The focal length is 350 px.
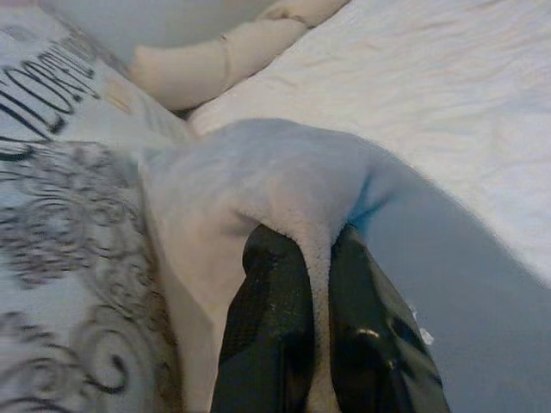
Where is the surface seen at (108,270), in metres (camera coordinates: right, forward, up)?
(-0.088, 0.178, -0.033)

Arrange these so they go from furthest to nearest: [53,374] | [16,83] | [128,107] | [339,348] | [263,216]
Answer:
[128,107]
[16,83]
[53,374]
[263,216]
[339,348]

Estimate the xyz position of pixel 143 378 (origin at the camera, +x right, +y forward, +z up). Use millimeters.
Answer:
(-58, 148, -73)

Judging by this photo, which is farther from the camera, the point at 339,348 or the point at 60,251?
the point at 60,251

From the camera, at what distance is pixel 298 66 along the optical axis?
0.876 m

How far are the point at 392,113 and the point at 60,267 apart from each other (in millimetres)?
524

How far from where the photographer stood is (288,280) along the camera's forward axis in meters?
0.067

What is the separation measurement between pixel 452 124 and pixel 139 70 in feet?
2.476

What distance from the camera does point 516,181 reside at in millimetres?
370

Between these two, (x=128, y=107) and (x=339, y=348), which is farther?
(x=128, y=107)

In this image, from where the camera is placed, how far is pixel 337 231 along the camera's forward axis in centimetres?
7.7

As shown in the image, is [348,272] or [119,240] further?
[119,240]

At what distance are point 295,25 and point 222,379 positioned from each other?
1.082 meters

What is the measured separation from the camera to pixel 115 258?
0.620ft

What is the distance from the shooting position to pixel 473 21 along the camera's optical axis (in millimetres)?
653

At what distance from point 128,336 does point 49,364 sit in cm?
3.3

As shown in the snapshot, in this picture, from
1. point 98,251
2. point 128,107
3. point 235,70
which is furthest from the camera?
point 235,70

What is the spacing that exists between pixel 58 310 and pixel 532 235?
365 millimetres

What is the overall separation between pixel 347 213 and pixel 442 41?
0.708 m

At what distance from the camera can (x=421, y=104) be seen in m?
0.546

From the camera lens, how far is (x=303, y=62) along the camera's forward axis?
87.8cm

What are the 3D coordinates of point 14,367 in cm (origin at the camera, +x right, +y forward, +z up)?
(-8.9, 11.6, -5.4)

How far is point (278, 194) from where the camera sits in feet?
0.273
